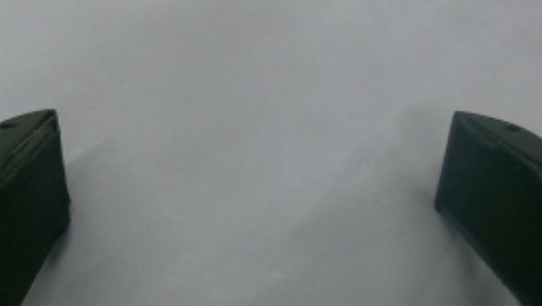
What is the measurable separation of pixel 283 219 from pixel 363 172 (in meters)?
0.023

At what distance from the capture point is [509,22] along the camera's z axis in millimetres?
134

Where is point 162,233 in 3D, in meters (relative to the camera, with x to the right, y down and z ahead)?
(-0.024, 0.018, 0.099)

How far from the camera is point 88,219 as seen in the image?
3.86 inches

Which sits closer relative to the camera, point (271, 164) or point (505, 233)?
point (505, 233)

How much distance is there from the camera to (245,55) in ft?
0.392

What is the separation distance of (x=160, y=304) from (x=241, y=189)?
0.031 meters

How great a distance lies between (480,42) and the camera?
0.130m

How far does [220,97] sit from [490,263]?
0.068 meters

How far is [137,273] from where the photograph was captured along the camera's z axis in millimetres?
95

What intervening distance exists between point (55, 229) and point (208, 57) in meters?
0.057

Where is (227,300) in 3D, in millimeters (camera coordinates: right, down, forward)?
(-9, 31, 95)

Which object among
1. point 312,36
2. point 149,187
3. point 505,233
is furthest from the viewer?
point 312,36

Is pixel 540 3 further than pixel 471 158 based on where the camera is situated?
Yes

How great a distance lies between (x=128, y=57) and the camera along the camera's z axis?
0.115 meters

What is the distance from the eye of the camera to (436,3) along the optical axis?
134 mm

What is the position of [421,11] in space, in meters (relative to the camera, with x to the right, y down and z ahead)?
(0.042, -0.040, 0.132)

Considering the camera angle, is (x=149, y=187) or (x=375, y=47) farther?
(x=375, y=47)

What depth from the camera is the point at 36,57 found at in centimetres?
11.2

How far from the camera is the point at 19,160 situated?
0.071m

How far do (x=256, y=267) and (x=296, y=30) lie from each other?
2.53 inches

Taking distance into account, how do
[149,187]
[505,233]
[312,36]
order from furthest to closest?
1. [312,36]
2. [149,187]
3. [505,233]
